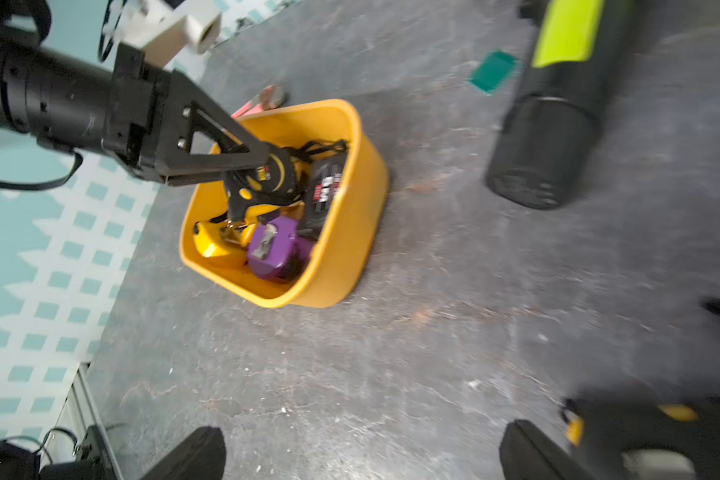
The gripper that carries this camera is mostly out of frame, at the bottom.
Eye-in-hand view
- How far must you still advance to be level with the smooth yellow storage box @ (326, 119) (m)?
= 0.238
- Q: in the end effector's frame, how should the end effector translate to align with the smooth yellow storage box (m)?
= left by 0.033, up by 0.076
